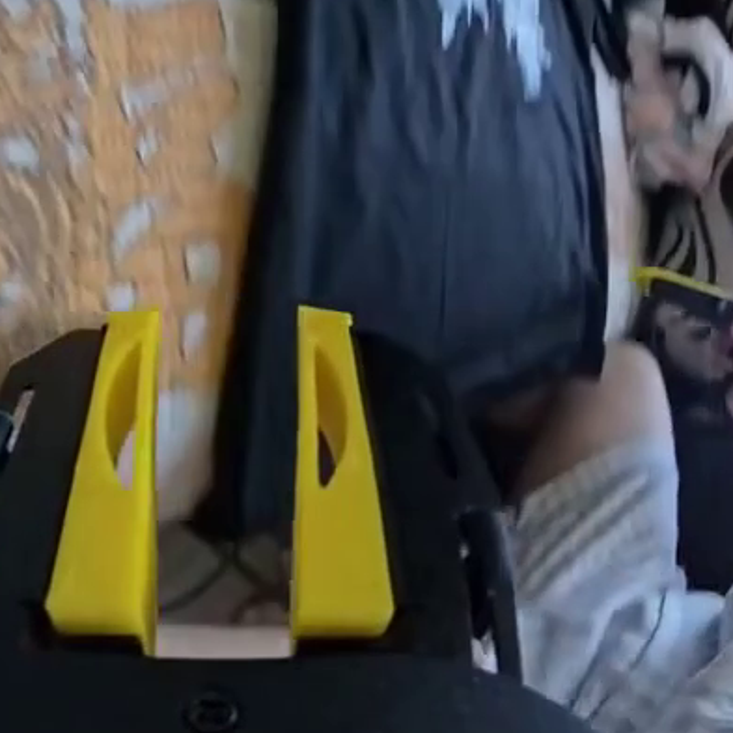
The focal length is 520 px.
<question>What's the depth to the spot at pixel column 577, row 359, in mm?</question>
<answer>Roughly 650mm.</answer>
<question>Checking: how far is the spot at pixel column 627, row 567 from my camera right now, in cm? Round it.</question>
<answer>It's roughly 59cm from the lens.</answer>
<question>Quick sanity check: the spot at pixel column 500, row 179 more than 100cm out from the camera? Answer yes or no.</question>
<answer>No</answer>
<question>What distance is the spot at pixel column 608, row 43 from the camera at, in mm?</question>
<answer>That's 746mm.</answer>
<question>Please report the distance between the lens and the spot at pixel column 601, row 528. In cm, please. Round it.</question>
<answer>It's about 62cm away.</answer>
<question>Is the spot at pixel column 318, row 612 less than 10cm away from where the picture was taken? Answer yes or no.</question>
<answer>Yes</answer>
